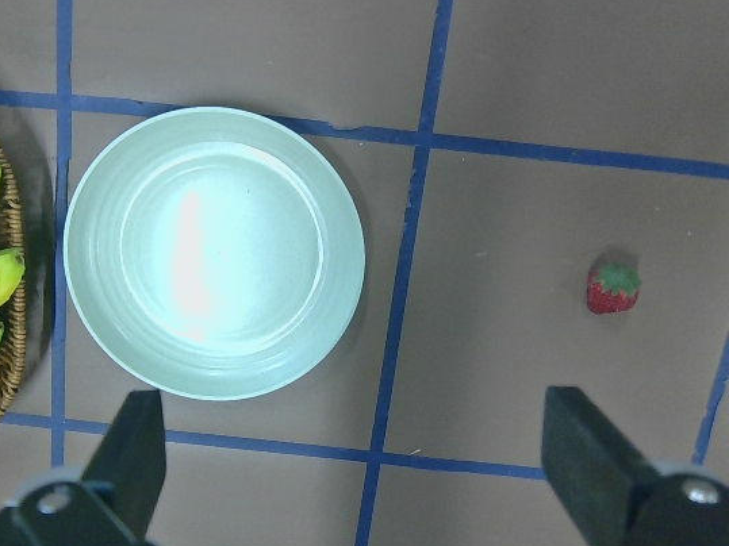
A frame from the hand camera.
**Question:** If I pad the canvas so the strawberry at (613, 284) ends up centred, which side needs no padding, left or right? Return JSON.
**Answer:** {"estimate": "left"}

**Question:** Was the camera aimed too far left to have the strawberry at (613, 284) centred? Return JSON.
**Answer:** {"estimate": "yes"}

